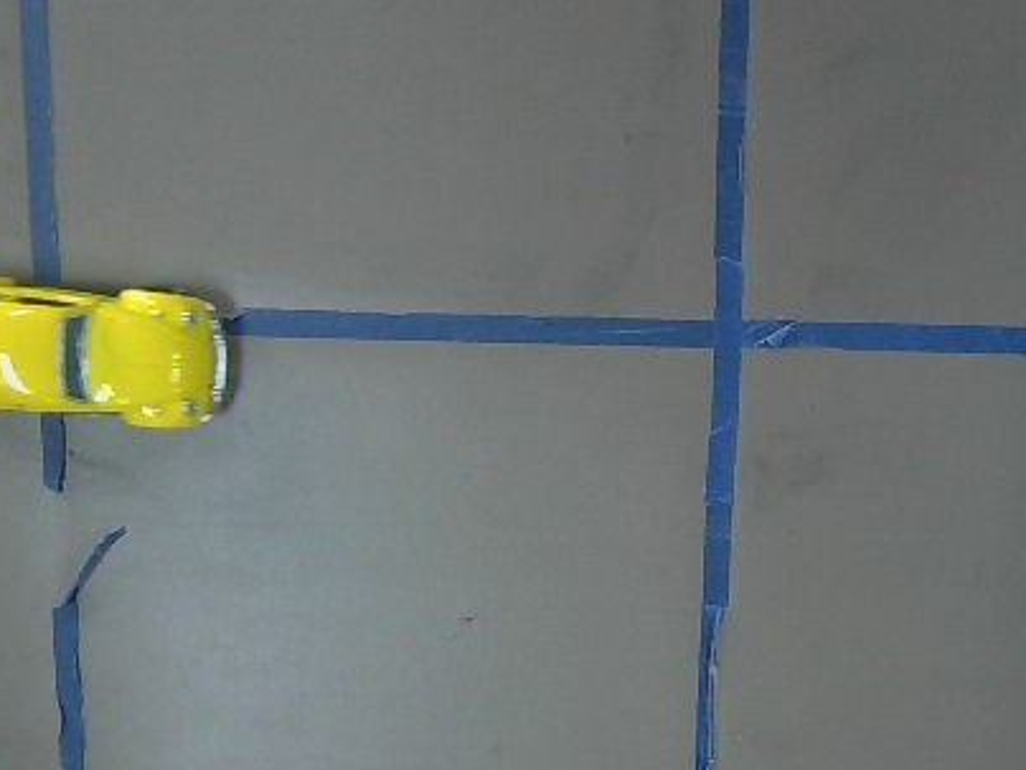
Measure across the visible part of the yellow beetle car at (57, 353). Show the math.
Actual size ≈ 4.4 cm
Opposite edges: (53, 410), (63, 289)
Size in pixels = √((63 - 53)² + (410 - 289)²) = 121 px
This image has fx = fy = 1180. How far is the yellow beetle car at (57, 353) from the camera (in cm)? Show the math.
Depth = focal length × actual size / size in pixels = 1180 × 4.4 / 121 = 42.9 cm
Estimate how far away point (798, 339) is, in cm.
42.9
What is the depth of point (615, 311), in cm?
42.7
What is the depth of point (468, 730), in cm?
45.6
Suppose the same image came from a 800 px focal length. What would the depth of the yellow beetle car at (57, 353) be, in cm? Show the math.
Depth = focal length × actual size / size in pixels = 800 × 4.4 / 121 = 29.1 cm
